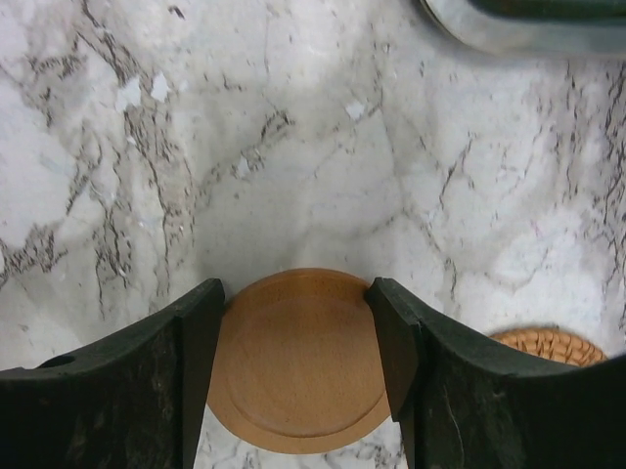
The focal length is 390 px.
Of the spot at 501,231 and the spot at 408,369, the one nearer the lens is the spot at 408,369.
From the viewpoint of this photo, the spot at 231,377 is 154mm away.
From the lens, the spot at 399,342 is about 105mm away.
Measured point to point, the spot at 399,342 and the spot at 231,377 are 80mm apart.
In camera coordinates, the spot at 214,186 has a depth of 141mm.
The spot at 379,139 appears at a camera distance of 141mm.
